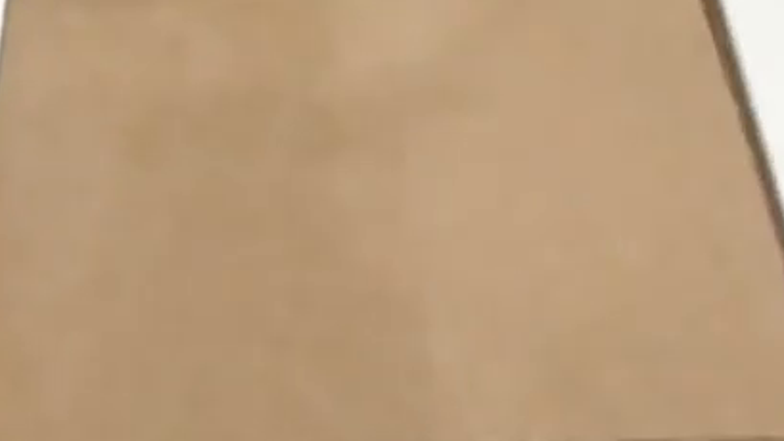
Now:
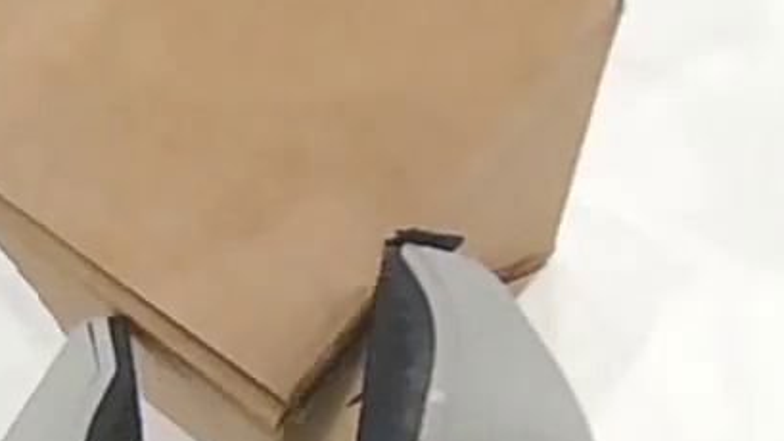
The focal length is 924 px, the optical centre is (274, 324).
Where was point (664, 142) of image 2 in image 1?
out of view
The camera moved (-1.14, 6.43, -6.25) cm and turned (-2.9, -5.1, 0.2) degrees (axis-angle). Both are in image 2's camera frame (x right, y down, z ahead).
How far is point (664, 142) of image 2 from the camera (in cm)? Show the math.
Same point in image 1: out of view, so can't triangulate
Depth by eye ≈ 21.0 cm
